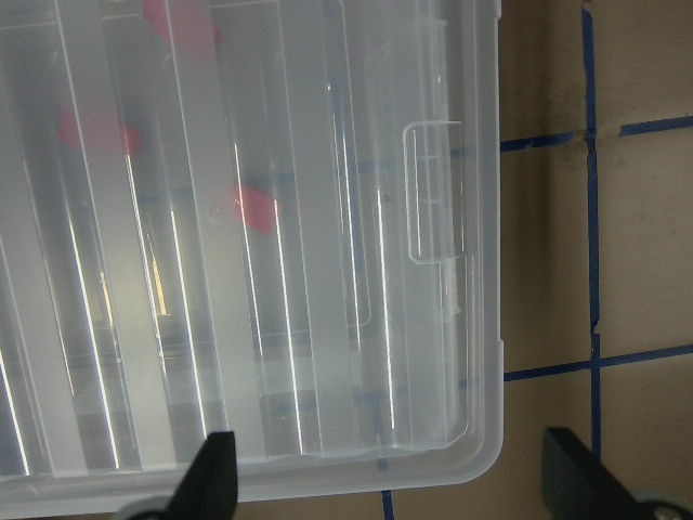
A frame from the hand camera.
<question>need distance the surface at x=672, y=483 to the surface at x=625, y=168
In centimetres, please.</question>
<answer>approximately 37.9 centimetres</answer>
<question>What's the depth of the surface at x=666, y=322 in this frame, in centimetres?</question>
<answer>approximately 53.9 centimetres</answer>
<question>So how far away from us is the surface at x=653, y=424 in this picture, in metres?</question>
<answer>approximately 0.566 metres</answer>
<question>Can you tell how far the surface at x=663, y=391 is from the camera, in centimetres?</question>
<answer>approximately 55.8 centimetres</answer>
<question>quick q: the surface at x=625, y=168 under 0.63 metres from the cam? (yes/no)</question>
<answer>yes</answer>
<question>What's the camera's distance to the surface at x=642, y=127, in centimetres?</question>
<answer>approximately 49.0 centimetres</answer>
